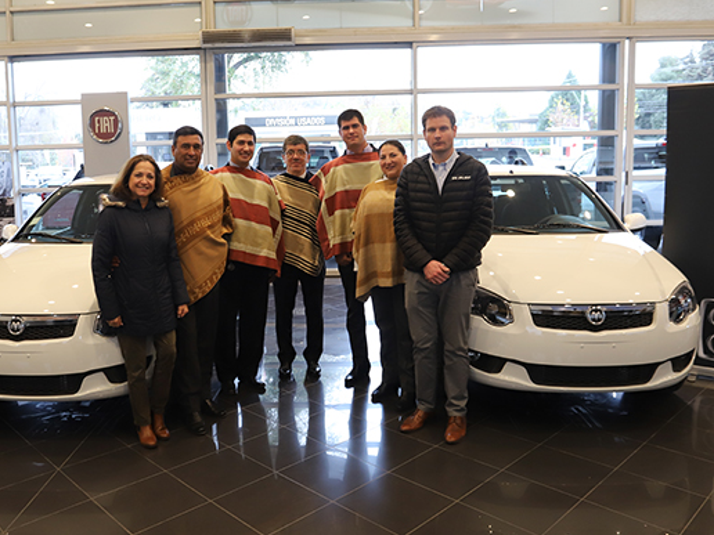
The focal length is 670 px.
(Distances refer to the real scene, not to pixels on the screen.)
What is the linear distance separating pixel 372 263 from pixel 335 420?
927mm

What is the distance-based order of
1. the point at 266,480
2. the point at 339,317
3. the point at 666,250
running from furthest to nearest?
the point at 339,317, the point at 666,250, the point at 266,480

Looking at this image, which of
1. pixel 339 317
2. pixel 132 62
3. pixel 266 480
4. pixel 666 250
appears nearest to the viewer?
pixel 266 480

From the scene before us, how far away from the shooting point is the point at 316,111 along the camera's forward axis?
9.72m

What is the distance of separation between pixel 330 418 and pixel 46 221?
2.32 m

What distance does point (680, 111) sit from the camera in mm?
4572

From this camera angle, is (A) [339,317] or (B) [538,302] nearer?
(B) [538,302]

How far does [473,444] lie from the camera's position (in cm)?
351

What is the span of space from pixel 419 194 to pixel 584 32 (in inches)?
281

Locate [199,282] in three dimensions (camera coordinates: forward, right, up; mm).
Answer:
(3670, -868, -84)

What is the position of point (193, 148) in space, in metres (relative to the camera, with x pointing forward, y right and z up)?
(3.62, -0.89, 0.65)

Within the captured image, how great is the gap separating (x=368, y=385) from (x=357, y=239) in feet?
3.52

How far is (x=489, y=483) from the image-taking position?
3.08 meters

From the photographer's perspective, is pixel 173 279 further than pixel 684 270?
No

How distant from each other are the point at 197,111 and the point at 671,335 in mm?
7842

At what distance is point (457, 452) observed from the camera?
341 centimetres

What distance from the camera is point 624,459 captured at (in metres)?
3.34

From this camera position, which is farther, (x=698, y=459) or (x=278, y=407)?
(x=278, y=407)

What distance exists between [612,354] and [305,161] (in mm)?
2129

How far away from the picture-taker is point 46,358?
3328 millimetres

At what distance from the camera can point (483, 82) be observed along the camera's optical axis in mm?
9559

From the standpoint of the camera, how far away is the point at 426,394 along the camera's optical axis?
3702 millimetres

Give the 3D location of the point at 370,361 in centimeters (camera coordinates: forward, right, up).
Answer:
(496, 9, -69)
